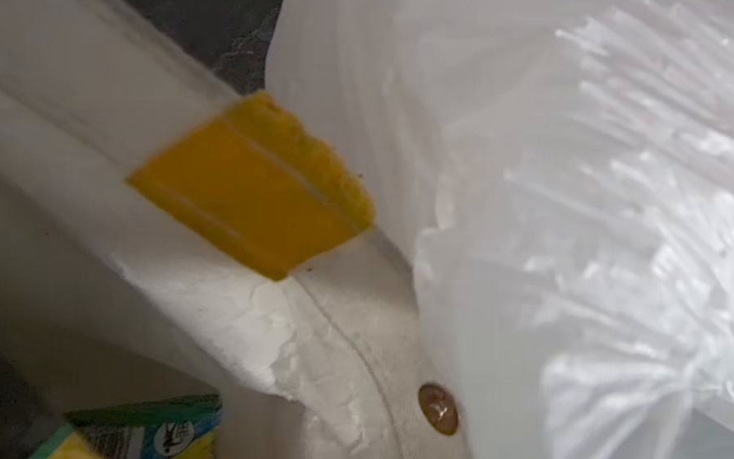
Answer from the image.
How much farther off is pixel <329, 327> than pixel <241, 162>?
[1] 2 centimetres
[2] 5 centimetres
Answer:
[2]
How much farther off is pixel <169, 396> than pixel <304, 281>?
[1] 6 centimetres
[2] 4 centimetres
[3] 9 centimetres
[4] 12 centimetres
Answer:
[3]
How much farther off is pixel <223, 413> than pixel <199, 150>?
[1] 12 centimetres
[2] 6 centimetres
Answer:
[1]
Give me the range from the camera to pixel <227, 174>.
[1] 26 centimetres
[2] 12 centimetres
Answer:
[2]
